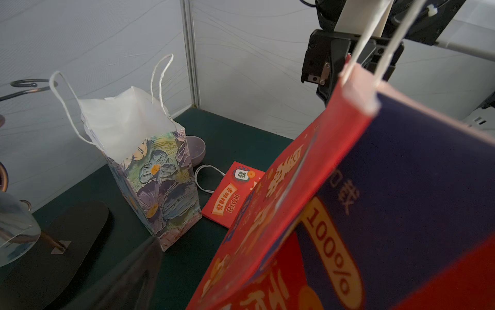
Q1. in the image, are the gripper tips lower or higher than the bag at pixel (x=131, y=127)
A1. Lower

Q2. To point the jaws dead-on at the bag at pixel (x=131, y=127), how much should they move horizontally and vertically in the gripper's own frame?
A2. Left by 0.254 m, then down by 0.047 m

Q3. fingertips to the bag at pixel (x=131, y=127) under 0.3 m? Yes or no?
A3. No

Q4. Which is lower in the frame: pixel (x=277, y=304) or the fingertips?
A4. Pixel (x=277, y=304)

